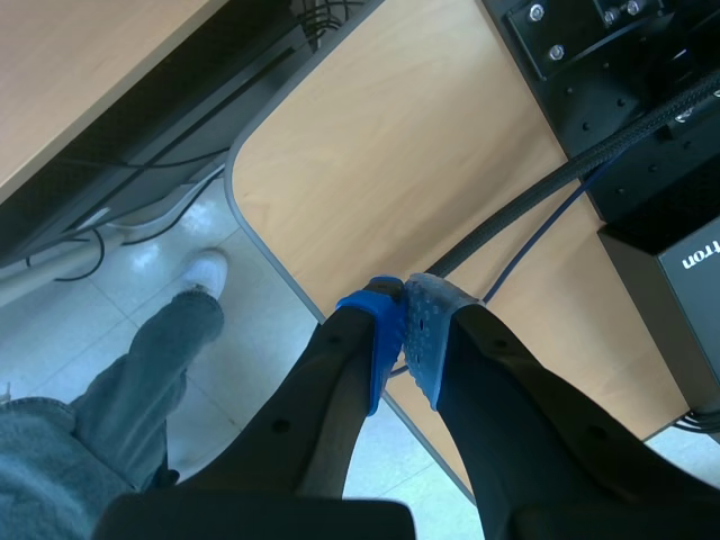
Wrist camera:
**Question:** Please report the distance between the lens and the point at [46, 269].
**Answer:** 31.6 inches

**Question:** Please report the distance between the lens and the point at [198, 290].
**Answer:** 40.6 inches

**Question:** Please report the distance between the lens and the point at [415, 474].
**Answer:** 50.9 inches

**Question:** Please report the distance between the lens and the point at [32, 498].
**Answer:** 22.2 inches

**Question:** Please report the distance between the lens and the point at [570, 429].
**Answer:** 2.6 inches

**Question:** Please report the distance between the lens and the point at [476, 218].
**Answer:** 14.2 inches

